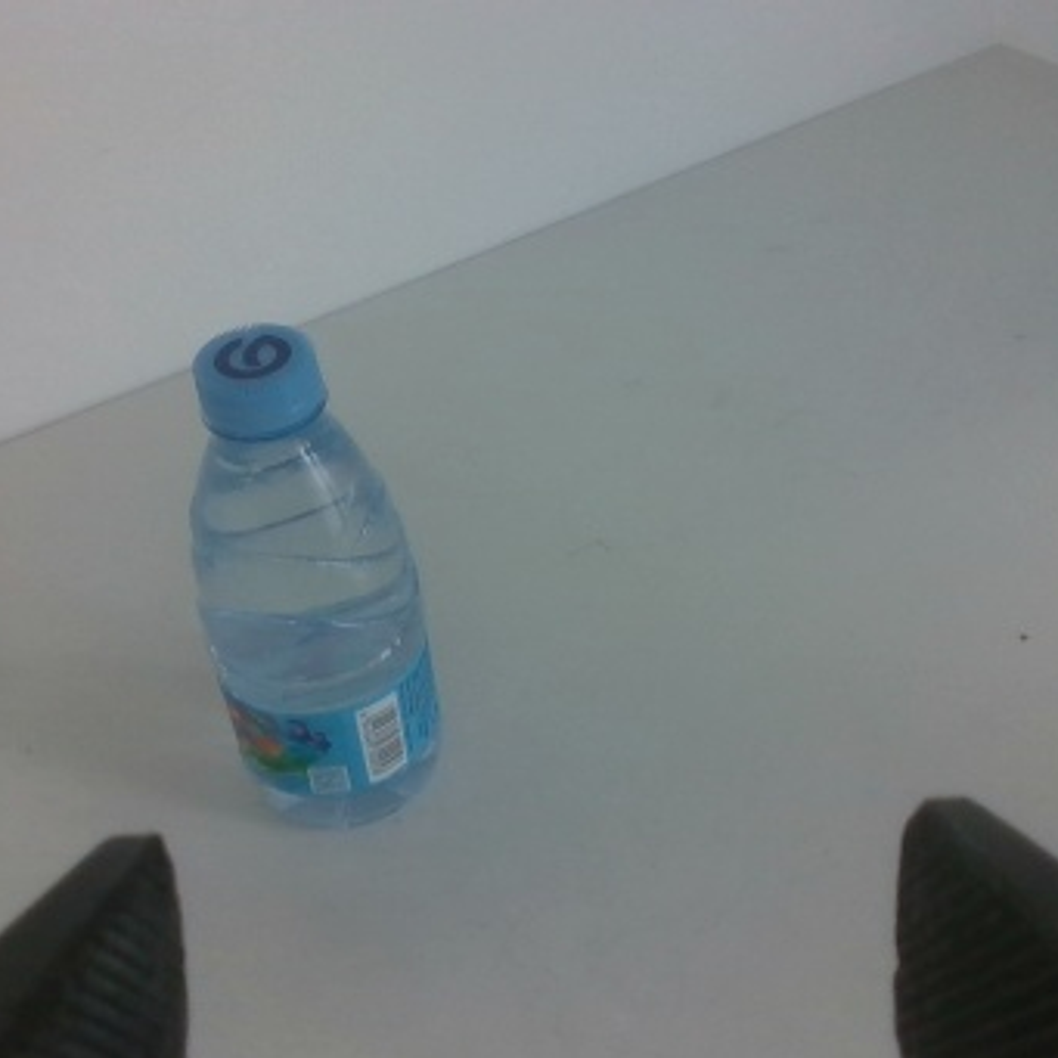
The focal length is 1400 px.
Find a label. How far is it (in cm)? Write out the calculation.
Position in the image: (314, 749)
Edges: (240, 753), (434, 710)
Size in pixels = sqrt((434 - 240)^2 + (753 - 710)^2) = 199 px
True size: about 6.0 cm
Distance from the camera = focal length * true size / size in pixels = 1400 * 6.0 / 199 = 42.2 cm
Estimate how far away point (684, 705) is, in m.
0.472
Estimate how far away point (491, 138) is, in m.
0.677
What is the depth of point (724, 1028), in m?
0.379
